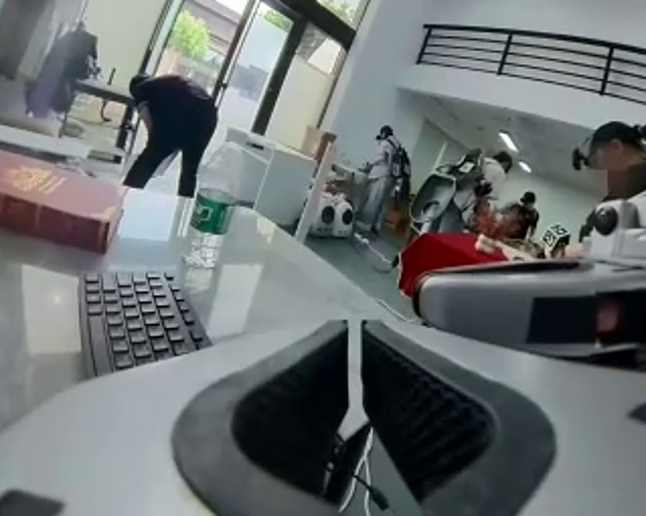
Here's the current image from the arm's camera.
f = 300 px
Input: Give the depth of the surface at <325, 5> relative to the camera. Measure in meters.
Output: 3.22 m
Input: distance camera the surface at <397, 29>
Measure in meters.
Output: 3.78 m
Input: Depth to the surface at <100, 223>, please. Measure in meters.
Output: 0.39 m
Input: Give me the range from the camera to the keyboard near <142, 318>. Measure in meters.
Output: 0.33 m
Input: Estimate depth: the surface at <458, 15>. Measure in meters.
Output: 3.61 m
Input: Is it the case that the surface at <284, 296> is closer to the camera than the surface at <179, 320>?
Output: No
